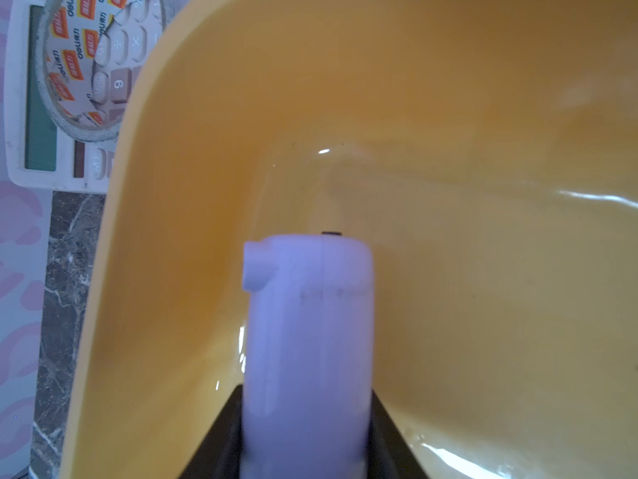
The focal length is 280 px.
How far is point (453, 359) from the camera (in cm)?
10.9
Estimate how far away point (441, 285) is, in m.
0.111
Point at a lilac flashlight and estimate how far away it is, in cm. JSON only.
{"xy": [306, 338], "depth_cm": 6.6}
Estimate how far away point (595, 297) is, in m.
0.092
